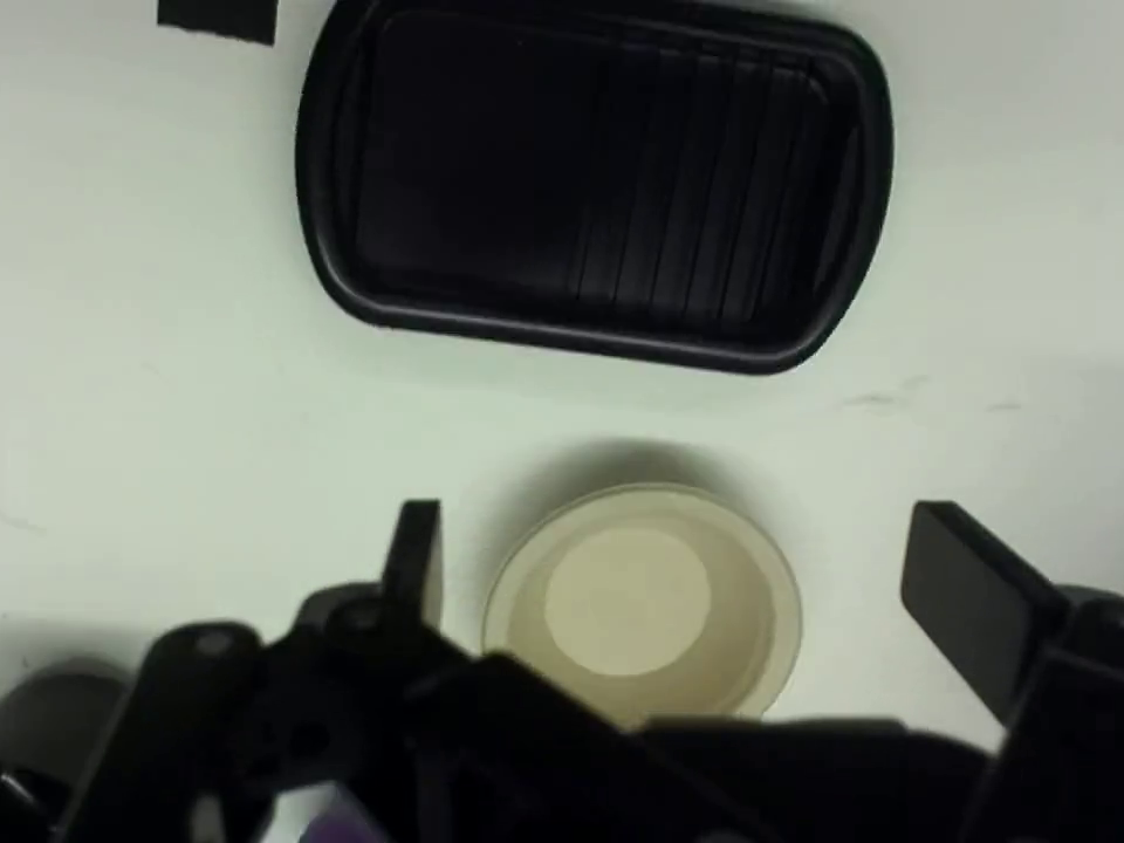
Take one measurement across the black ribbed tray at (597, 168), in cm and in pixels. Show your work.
True size ~ 26.0 cm
Edge pixels: (299, 132), (884, 208)
Size in the image = sqrt((884 - 299)**2 + (208 - 132)**2) = 590 px
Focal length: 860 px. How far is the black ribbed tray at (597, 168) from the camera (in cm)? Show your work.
Distance from the camera = focal length * true size / size in the image = 860 * 26.0 / 590 = 37.9 cm
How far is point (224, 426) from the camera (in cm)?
42.1
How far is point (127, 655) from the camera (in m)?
0.45
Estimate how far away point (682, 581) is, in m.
0.46
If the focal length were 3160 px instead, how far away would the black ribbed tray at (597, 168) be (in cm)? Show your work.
Distance from the camera = focal length * true size / size in the image = 3160 * 26.0 / 590 = 139.3 cm
